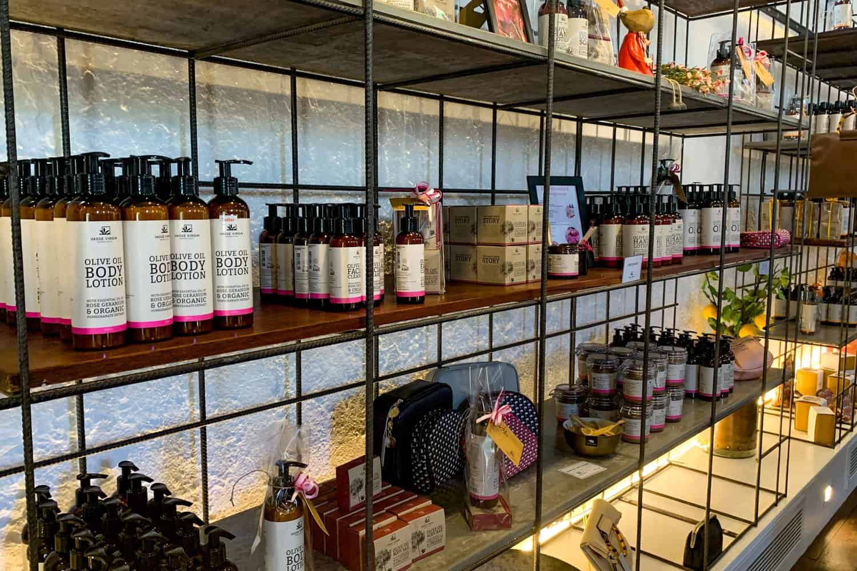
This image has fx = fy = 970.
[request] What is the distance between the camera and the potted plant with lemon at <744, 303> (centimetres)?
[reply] 274.7
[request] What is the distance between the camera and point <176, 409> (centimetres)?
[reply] 144.4
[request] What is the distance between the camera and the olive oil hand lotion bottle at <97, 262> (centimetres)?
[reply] 101.1
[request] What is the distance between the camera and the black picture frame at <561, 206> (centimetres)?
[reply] 189.9
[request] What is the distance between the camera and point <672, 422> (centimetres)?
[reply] 201.8
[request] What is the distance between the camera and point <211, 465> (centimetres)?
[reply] 149.1
